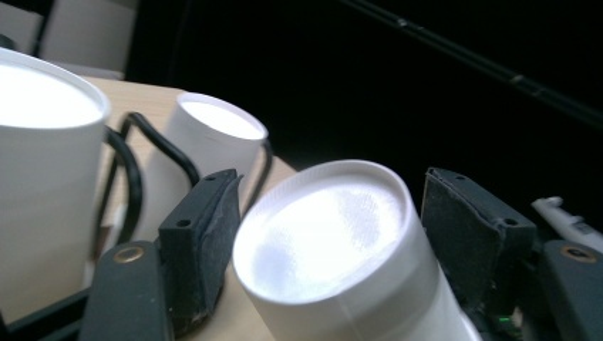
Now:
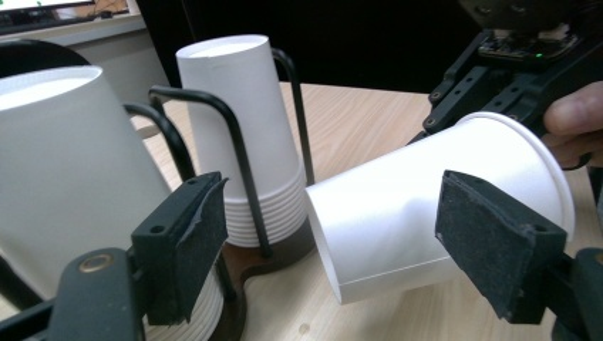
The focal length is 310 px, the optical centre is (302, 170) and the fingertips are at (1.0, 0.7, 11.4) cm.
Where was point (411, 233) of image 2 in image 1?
out of view
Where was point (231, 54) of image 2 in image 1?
[229, 136]
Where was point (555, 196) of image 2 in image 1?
out of view
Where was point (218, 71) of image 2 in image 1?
[209, 142]
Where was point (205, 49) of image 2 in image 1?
[207, 109]
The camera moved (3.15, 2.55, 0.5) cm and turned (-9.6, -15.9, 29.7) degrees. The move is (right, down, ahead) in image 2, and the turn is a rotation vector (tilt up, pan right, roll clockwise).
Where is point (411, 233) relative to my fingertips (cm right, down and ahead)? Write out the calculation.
Same point in image 1: out of view, so can't triangulate
Depth ≈ 11.8 cm
Right of the camera = (x - centre x) * depth / focal length = (411 - 302) * 11.8 / 310 = 4.1 cm
Down from the camera = (y - centre y) * depth / focal length = (233 - 170) * 11.8 / 310 = 2.4 cm
From the fingertips = (right, down, depth) - fingertips = (4.1, 2.4, 11.8) - (1.0, 0.7, 11.4) = (3.1, 1.7, 0.4) cm
Between the fingers? maybe
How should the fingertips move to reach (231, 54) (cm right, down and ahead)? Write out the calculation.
Same point in image 1: (229, 136)
Lens distortion: small
Corrected for the turn = (229, 136) rotated by (9.6, 15.9, -29.7) degrees = (292, 105)
Shift in x = 292 - 231 = 61 px
Pixels from centre = 292 - 302 = -10 px
Depth = (focal length * move right - pixels from centre * move ahead) / shift = (310 * 3.15 - (-10) * 0.5) / 61 = (976.5 - (-5)) / 61 = 981.5 / 61 = 16.1 cm
Right of the camera = (x - centre x) * depth / focal length = (231 - 302) * 16.1 / 310 = -3.7 cm
Down from the camera = (y - centre y) * depth / focal length = (54 - 170) * 16.1 / 310 = -6.0 cm
From the fingertips = (right, down, depth) - fingertips = (-3.7, -6.0, 16.1) - (1.0, 0.7, 11.4) = (-4.7, -6.7, 4.7) cm
Between the fingers? no
